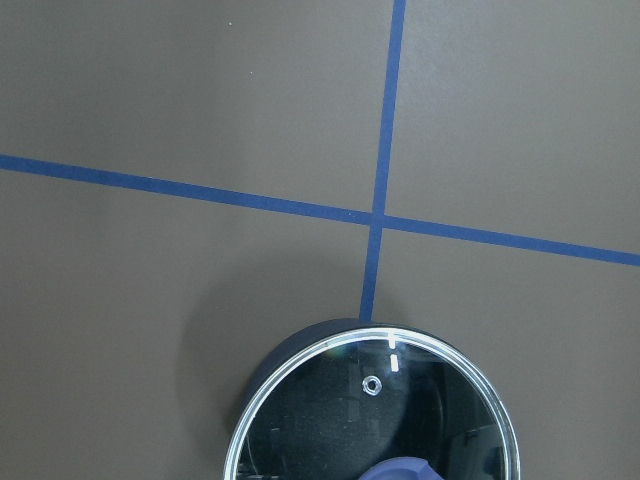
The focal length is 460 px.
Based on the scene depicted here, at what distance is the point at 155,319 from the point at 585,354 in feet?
1.139

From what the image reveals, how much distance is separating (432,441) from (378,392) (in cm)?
5.8

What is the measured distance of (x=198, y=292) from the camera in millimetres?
341

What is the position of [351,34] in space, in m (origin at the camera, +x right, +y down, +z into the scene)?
(0.025, -0.165, 0.369)

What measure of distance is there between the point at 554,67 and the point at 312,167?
228mm

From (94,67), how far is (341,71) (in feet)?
0.601

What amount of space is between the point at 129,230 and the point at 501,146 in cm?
30.0

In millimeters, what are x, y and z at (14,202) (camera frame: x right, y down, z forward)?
(-214, -28, 324)

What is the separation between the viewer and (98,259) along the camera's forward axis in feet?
1.086

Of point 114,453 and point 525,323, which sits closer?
point 114,453

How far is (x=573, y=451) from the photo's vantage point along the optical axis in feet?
1.252

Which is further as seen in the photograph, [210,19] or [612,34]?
[612,34]

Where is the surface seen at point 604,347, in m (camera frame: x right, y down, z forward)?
(0.240, 0.089, 0.391)

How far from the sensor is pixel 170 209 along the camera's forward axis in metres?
0.341

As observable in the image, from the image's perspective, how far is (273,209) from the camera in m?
0.352

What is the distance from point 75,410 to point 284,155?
23.6cm

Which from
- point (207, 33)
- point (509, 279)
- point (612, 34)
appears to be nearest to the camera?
point (207, 33)

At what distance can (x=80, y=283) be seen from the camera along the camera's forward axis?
1.077 feet

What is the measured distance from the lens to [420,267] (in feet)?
1.209

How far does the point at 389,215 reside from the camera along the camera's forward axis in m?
0.367

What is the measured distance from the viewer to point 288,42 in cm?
36.0

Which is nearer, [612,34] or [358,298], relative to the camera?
[358,298]

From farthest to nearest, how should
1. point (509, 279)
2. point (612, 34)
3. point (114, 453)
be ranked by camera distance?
1. point (612, 34)
2. point (509, 279)
3. point (114, 453)
